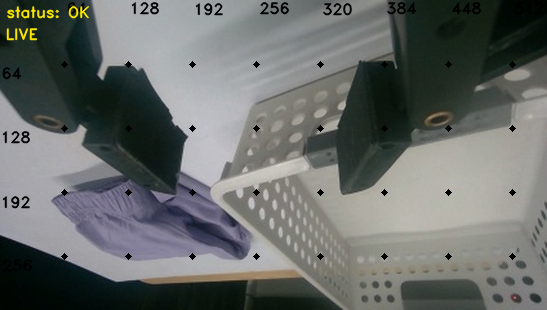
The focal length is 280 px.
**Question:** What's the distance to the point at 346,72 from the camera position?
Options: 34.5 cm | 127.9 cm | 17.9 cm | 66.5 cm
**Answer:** 17.9 cm

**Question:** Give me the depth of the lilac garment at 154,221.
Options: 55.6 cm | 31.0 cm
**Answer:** 31.0 cm

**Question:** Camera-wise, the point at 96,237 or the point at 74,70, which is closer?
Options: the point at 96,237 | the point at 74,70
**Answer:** the point at 74,70

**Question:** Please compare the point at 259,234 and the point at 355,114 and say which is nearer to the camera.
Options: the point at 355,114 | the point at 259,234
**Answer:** the point at 355,114

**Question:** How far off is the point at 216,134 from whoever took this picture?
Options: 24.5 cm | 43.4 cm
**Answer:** 24.5 cm

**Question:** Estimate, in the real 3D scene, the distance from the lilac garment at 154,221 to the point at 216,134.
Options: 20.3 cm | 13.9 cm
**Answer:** 13.9 cm

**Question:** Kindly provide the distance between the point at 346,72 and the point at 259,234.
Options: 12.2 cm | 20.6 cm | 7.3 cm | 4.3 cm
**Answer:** 12.2 cm

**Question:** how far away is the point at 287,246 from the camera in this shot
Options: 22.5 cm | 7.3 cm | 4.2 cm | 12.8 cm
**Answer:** 22.5 cm

